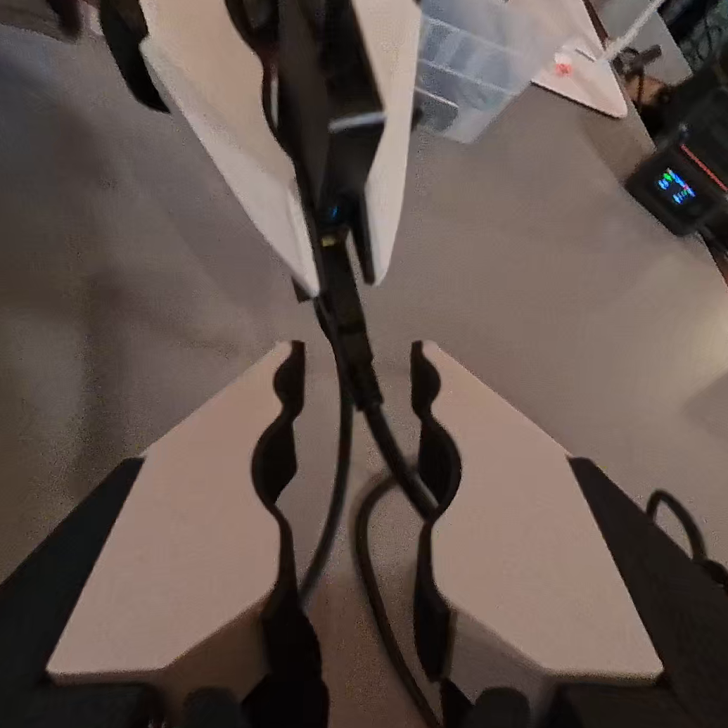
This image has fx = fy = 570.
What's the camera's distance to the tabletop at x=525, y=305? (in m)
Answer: 0.387 metres
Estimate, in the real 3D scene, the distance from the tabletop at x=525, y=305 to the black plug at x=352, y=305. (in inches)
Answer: 10.7 inches
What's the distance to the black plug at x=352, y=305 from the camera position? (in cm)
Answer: 14.1 centimetres
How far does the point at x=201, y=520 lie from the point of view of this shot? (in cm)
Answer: 8.2 centimetres
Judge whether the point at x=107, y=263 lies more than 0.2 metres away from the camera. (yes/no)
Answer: yes
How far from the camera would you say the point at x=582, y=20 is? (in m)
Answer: 0.658 metres
